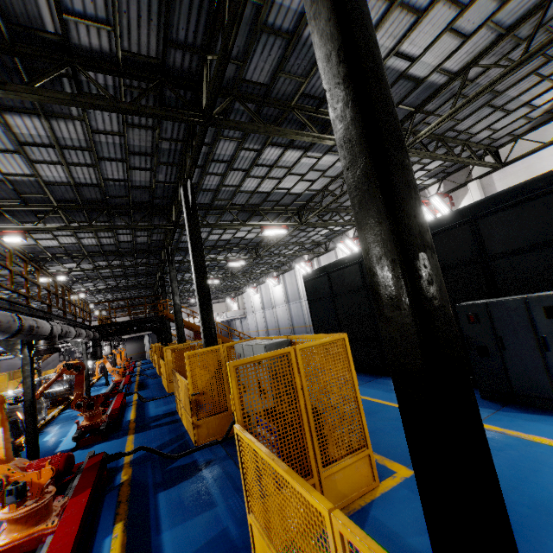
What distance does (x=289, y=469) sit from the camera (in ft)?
7.25

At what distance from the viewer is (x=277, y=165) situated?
1216 centimetres

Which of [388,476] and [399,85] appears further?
[399,85]

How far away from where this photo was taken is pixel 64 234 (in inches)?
593

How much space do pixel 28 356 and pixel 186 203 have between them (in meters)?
6.28

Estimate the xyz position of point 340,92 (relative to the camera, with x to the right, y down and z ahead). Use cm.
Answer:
(59, -170, 255)

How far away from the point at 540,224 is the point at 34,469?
9.97 meters

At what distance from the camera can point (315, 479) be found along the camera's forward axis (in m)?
3.71

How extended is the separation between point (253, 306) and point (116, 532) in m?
42.1

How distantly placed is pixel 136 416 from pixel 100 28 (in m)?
11.6

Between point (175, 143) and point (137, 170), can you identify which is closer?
point (175, 143)

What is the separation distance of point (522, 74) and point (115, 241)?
67.8 feet

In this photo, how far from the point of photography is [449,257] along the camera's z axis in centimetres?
738

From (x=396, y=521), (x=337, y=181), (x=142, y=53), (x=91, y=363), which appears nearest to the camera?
(x=396, y=521)

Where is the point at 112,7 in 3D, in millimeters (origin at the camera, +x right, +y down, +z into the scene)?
(-3167, -5206, 5348)

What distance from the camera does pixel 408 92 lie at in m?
9.22

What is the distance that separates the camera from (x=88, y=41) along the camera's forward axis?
5914 millimetres

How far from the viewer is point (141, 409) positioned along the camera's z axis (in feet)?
37.9

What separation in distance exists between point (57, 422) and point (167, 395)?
4464 millimetres

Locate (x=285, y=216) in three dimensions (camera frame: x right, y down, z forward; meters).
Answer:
(0.61, -4.04, 18.61)

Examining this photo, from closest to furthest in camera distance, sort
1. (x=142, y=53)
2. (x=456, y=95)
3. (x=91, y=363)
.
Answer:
1. (x=142, y=53)
2. (x=456, y=95)
3. (x=91, y=363)

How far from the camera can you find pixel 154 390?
15109mm
